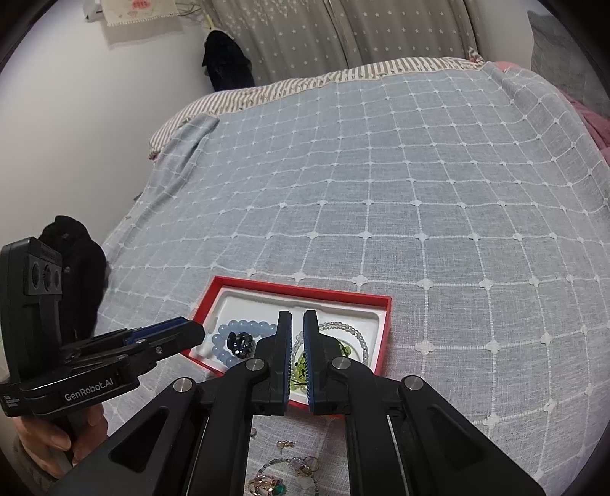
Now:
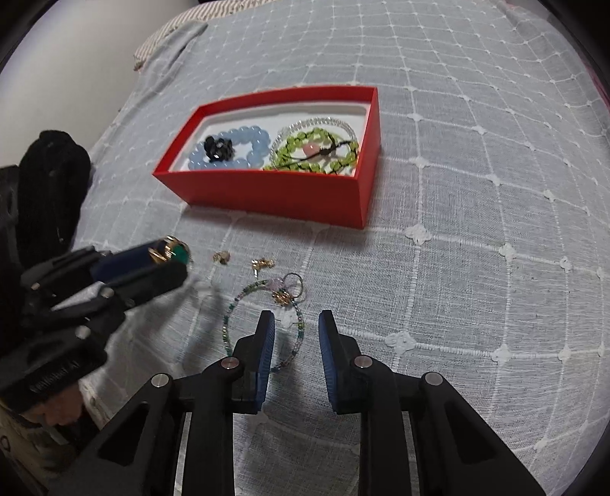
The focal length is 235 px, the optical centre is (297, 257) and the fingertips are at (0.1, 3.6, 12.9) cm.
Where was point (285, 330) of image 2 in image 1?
[304, 490]
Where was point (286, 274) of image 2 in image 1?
[305, 456]
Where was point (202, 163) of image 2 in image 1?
[226, 355]
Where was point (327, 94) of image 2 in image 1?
[342, 296]
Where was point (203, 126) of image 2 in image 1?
[222, 297]
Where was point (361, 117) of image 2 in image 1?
[374, 323]
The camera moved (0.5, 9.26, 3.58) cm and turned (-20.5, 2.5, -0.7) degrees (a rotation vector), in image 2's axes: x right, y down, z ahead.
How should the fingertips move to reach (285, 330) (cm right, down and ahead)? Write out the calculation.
In image 1: (304, 490)
Lens distortion: too large to triangulate
Depth by eye ≈ 14.4 cm
Right of the camera = (x - centre x) * depth / focal length = (285 - 297) * 14.4 / 235 = -0.7 cm
Down from the camera = (y - centre y) * depth / focal length = (330 - 257) * 14.4 / 235 = 4.5 cm
Offset = (right, down, depth) - fingertips = (-0.7, 4.5, 14.4) - (0.1, 3.6, 12.9) = (-0.8, 0.9, 1.5) cm
If I closed now, would that point be between the fingertips? maybe
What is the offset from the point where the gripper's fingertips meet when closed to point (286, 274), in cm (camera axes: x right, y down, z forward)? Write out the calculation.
In image 1: (305, 456)
Lens distortion: too large to triangulate
Depth by eye ≈ 16.0 cm
Right of the camera = (x - centre x) * depth / focal length = (286 - 297) * 16.0 / 235 = -0.7 cm
Down from the camera = (y - centre y) * depth / focal length = (274 - 257) * 16.0 / 235 = 1.2 cm
Offset = (right, down, depth) - fingertips = (-0.7, 1.2, 16.0) - (0.1, 3.6, 12.9) = (-0.8, -2.4, 3.1) cm
If I closed now, would that point be between the fingertips? no
